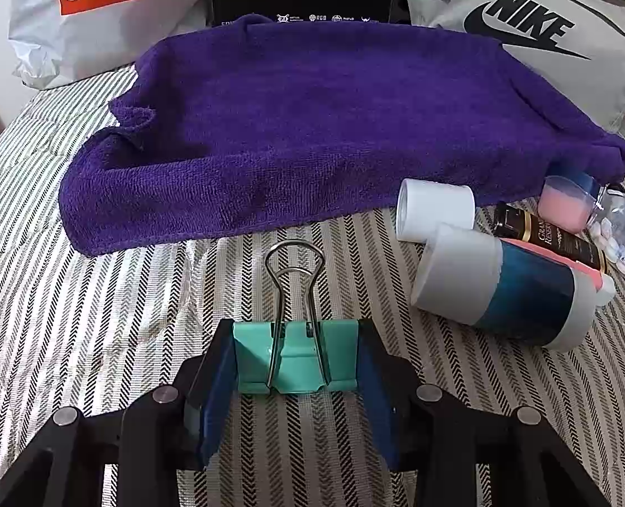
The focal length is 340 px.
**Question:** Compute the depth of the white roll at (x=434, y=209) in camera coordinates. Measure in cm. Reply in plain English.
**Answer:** The estimated depth of the white roll at (x=434, y=209) from the camera is 13.6 centimetres.

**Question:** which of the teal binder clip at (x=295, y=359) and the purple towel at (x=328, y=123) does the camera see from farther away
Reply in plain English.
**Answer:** Of the teal binder clip at (x=295, y=359) and the purple towel at (x=328, y=123), the one farther from the camera is the purple towel.

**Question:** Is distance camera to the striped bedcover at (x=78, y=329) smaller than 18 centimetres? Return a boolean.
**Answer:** True

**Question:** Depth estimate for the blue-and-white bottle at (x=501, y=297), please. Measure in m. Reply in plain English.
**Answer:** The camera is separated from the blue-and-white bottle at (x=501, y=297) by 0.107 metres.

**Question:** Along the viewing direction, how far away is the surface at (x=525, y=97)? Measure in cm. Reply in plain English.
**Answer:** In camera coordinates, the surface at (x=525, y=97) has a depth of 24.4 centimetres.

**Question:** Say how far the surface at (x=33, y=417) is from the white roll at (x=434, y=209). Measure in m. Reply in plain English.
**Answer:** The white roll at (x=434, y=209) lies at a distance from the surface at (x=33, y=417) of about 0.189 metres.

